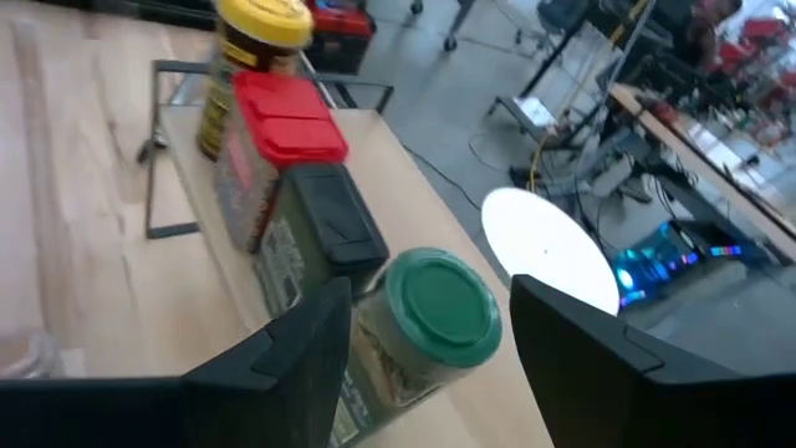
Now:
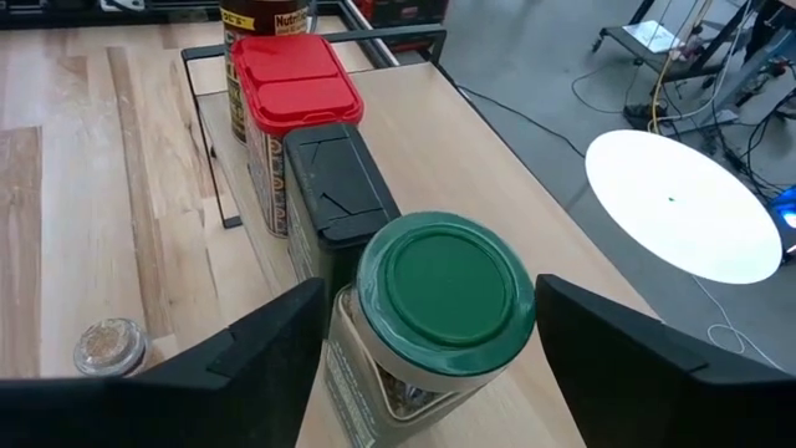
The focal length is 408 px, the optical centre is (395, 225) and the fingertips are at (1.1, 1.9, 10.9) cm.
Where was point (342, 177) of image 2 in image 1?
[340, 210]
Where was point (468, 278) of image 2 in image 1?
[458, 298]
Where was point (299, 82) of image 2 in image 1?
[295, 120]
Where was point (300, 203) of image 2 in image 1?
[301, 227]
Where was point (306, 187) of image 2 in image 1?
[312, 215]
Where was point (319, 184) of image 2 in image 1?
[322, 214]
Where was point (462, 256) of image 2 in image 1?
[453, 283]
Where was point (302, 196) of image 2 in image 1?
[308, 222]
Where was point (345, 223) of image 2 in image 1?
[345, 249]
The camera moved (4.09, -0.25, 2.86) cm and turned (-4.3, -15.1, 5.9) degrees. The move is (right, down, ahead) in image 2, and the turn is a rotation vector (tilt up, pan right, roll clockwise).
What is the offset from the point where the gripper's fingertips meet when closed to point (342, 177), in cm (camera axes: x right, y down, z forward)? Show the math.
Match in image 1: (340, 210)
Lens distortion: small
Corrected for the turn = (340, 210) rotated by (4.3, 15.1, -5.9) degrees = (445, 179)
Parallax in x = 445 − 342 = 103 px
Pixels from centre = 445 − 395 = 50 px
Depth = (focal length × move right − pixels from centre × move ahead) ÷ parallax = (408 × 4.09 − 50 × 2.86) ÷ 103 = (1668.72 − 143) ÷ 103 = 1525.72 ÷ 103 = 14.8 cm
Right of the camera = (x − centre x) × depth ÷ focal length = (342 − 395) × 14.8 ÷ 408 = -1.9 cm
Down from the camera = (y − centre y) × depth ÷ focal length = (177 − 225) × 14.8 ÷ 408 = -1.7 cm
From the fingertips = (right, down, depth) − fingertips = (-1.9, -1.7, 14.8) − (1.1, 1.9, 10.9) = (-3.0, -3.6, 3.9) cm
Would the fingertips close on that exact spot? no
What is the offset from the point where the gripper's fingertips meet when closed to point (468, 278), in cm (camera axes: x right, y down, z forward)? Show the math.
Match in image 1: (458, 298)
Lens distortion: small
Corrected for the turn = (458, 298) rotated by (4.3, 15.1, -5.9) degrees = (581, 258)
Parallax in x = 581 − 468 = 113 px
Pixels from centre = 581 − 395 = 186 px
Depth = (focal length × move right − pixels from centre × move ahead) ÷ parallax = (408 × 4.09 − 186 × 2.86) ÷ 113 = (1668.72 − 531.96) ÷ 113 = 1136.76 ÷ 113 = 10.1 cm
Right of the camera = (x − centre x) × depth ÷ focal length = (468 − 395) × 10.1 ÷ 408 = 1.8 cm
Down from the camera = (y − centre y) × depth ÷ focal length = (278 − 225) × 10.1 ÷ 408 = 1.3 cm
From the fingertips = (right, down, depth) − fingertips = (1.8, 1.3, 10.1) − (1.1, 1.9, 10.9) = (0.7, -0.6, -0.8) cm
Would the fingertips close on that exact spot? yes
